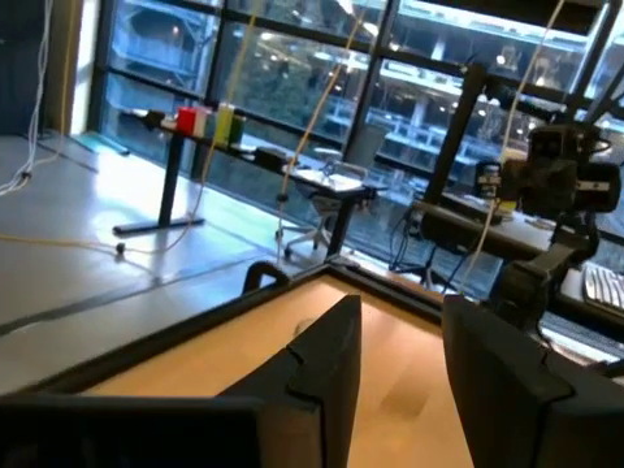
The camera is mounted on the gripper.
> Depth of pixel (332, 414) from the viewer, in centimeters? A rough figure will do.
6cm
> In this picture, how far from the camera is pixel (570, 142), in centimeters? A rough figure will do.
56cm
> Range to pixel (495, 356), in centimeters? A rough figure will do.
7cm
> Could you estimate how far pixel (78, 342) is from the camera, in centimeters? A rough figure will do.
180cm
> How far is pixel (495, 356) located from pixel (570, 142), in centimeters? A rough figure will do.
61cm
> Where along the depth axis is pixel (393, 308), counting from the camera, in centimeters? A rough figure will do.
81cm
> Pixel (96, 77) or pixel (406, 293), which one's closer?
Pixel (406, 293)
